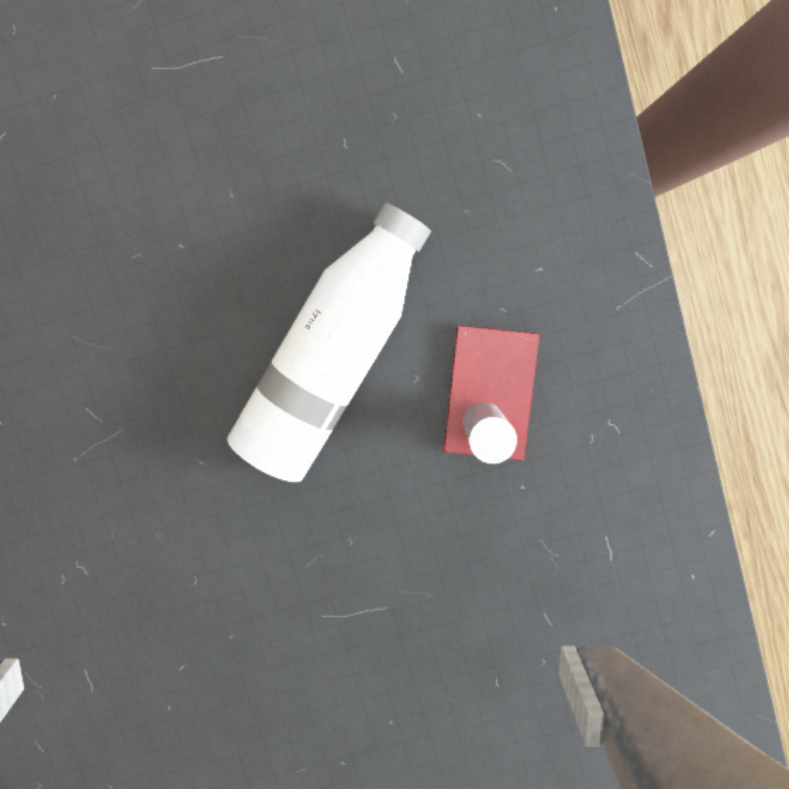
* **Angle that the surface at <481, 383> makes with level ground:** 0 degrees
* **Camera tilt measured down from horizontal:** 82 degrees
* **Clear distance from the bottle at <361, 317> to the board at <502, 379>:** 0.035 meters
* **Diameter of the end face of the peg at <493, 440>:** 0.024 meters
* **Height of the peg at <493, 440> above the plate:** 0.058 meters
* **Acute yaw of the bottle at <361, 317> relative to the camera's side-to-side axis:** 59 degrees
